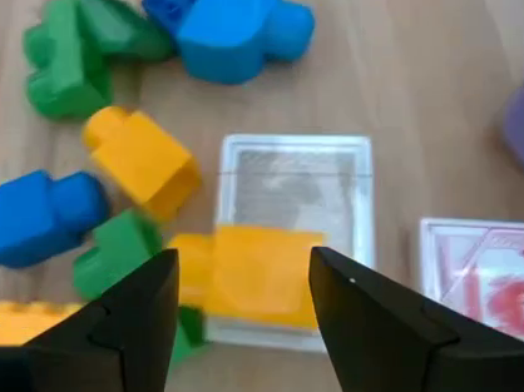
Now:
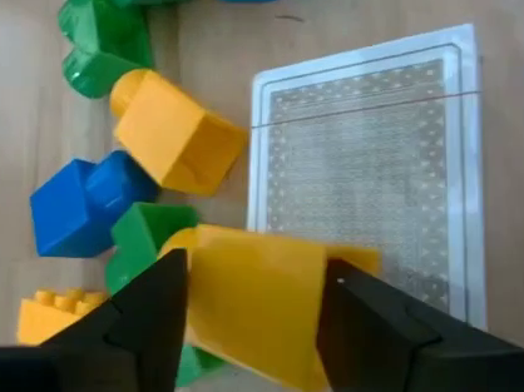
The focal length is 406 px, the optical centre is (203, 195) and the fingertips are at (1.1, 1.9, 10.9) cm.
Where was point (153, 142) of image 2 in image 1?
[140, 169]
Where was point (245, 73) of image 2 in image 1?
[206, 131]
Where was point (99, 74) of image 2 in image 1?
[67, 101]
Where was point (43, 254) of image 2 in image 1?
out of view
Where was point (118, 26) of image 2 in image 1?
[95, 66]
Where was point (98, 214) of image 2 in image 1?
[62, 224]
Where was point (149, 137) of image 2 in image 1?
[135, 164]
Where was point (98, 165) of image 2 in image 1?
[60, 180]
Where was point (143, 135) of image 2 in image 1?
[129, 162]
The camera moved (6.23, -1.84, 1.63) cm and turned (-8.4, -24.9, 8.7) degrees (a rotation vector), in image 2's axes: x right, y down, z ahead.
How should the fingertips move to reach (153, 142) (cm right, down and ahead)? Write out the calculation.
In image 1: (140, 169)
Lens distortion: small
With the camera's turn undone = (140, 169) rotated by (8.4, 24.9, -8.7) degrees = (312, 102)
Shift in x = 312 - 153 = 159 px
Pixels from centre = 312 - 203 = 109 px
Depth = (focal length · move right - pixels from centre · move ahead) / shift = (406 · 6.23 - 109 · 1.63) / 159 = (2529.38 - 177.67) / 159 = 2351.71 / 159 = 14.8 cm
Right of the camera = (x - centre x) · depth / focal length = (153 - 203) · 14.8 / 406 = -1.8 cm
Down from the camera = (y - centre y) · depth / focal length = (142 - 195) · 14.8 / 406 = -1.9 cm
From the fingertips = (right, down, depth) - fingertips = (-1.8, -1.9, 14.8) - (1.1, 1.9, 10.9) = (-2.9, -3.8, 3.9) cm
If I closed now, would that point be between the fingertips? no
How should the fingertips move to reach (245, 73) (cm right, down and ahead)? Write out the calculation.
In image 1: (206, 131)
Lens distortion: small
With the camera's turn undone = (206, 131) rotated by (8.4, 24.9, -8.7) degrees = (382, 43)
Shift in x = 382 - 245 = 137 px
Pixels from centre = 382 - 203 = 179 px
Depth = (focal length · move right - pixels from centre · move ahead) / shift = (406 · 6.23 - 179 · 1.63) / 137 = (2529.38 - 291.77) / 137 = 2237.61 / 137 = 16.3 cm
Right of the camera = (x - centre x) · depth / focal length = (245 - 203) · 16.3 / 406 = 1.7 cm
Down from the camera = (y - centre y) · depth / focal length = (73 - 195) · 16.3 / 406 = -4.9 cm
From the fingertips = (right, down, depth) - fingertips = (1.7, -4.9, 16.3) - (1.1, 1.9, 10.9) = (0.6, -6.8, 5.4) cm
If I closed now, would that point be between the fingertips? no
